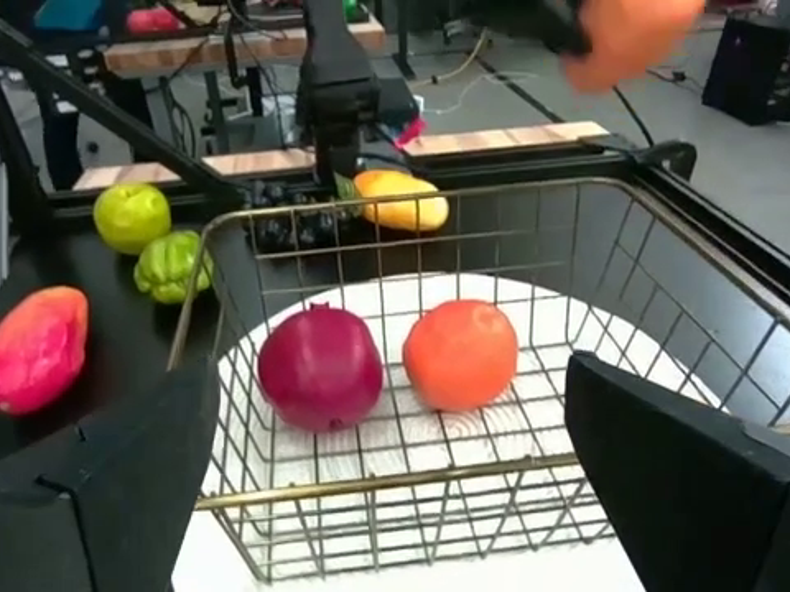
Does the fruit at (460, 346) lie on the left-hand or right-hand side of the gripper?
Right
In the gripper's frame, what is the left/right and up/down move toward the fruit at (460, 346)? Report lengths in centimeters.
5.5 cm to the right / 9.1 cm down
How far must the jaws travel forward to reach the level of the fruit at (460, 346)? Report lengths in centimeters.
Approximately 20.0 cm
